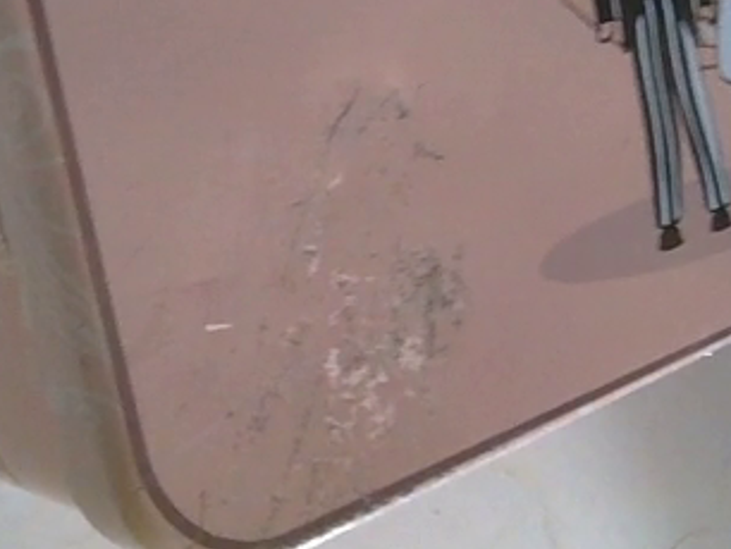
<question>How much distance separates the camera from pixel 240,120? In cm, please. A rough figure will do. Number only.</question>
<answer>10</answer>
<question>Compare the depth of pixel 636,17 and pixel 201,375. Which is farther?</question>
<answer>pixel 636,17</answer>
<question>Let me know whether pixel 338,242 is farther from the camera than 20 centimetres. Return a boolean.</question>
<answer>False</answer>
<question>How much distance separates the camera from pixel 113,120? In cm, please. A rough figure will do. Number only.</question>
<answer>9</answer>
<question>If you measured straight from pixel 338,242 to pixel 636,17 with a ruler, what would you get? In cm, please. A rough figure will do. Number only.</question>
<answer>7</answer>
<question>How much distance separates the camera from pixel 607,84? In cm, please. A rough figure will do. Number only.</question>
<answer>14</answer>
